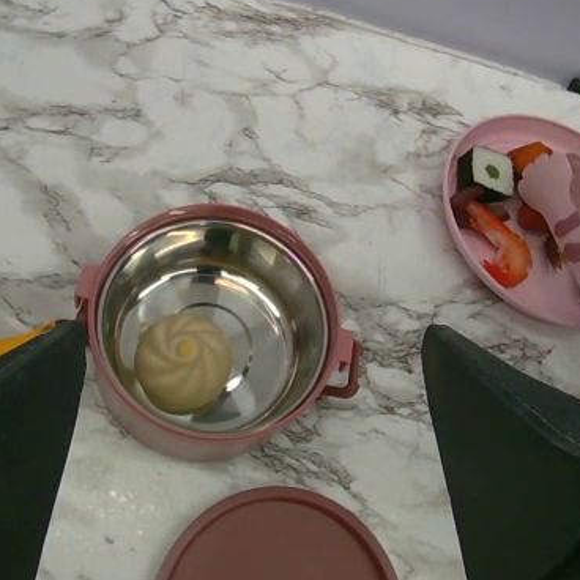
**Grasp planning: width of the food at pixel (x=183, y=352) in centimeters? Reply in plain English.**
My estimate is 5.7 cm.

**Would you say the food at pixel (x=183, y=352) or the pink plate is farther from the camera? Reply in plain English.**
The pink plate, by depth.

